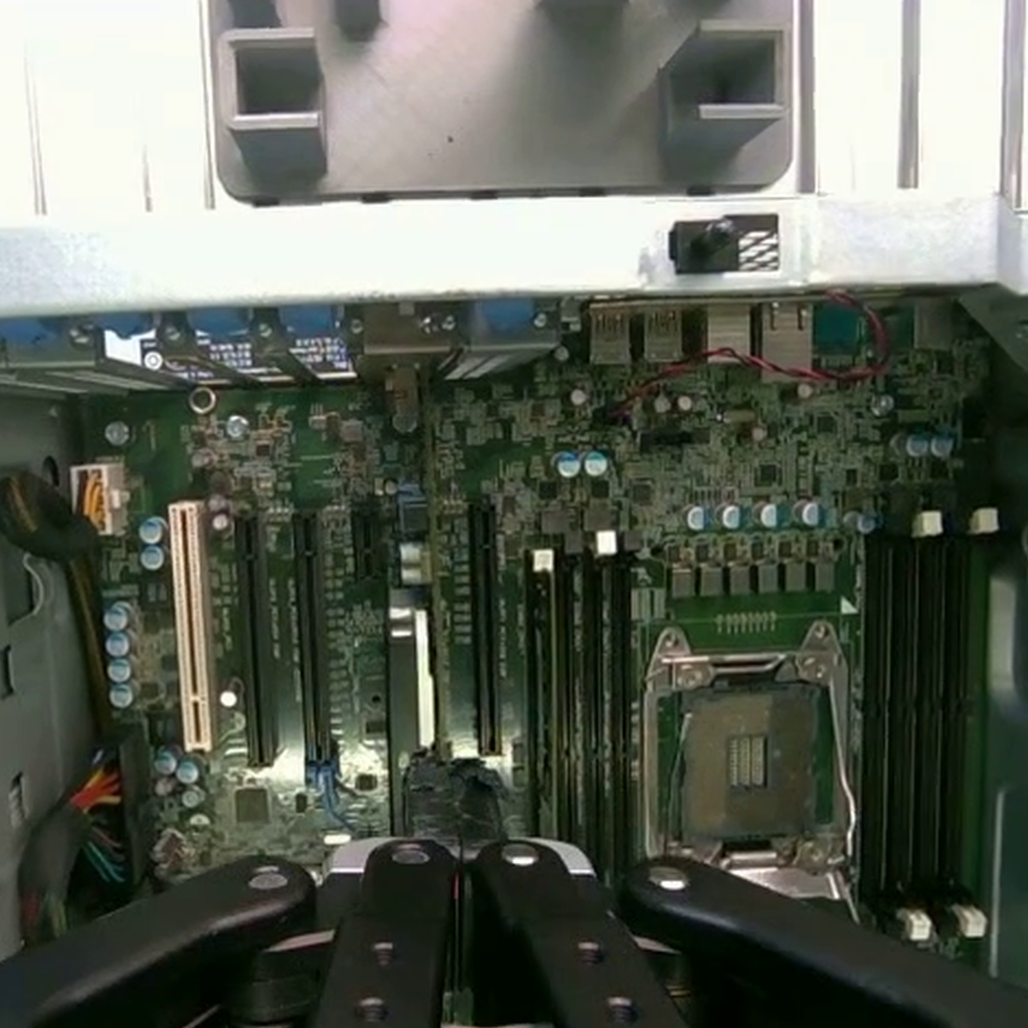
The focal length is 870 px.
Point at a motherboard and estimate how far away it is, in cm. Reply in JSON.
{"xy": [641, 579], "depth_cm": 31.0}
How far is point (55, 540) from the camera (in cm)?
24.5
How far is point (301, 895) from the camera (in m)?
0.10
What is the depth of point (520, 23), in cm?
30.5
